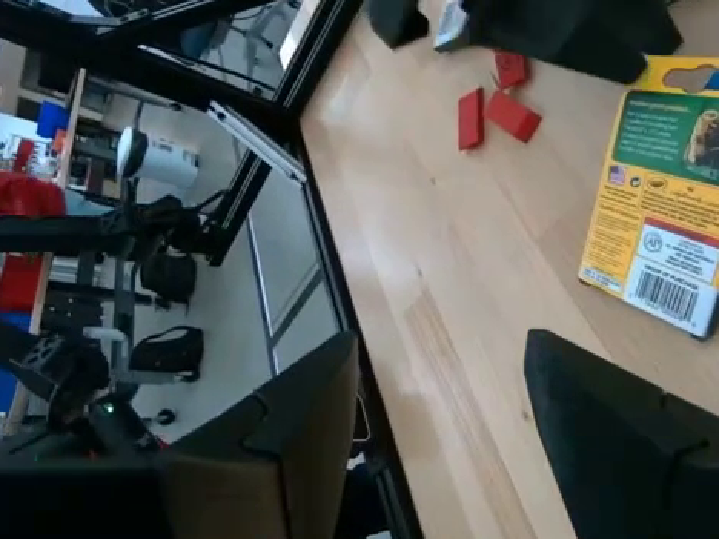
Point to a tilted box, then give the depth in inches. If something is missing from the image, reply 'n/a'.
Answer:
687,194, 8.1 in
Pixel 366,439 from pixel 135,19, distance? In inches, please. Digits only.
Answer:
19.5
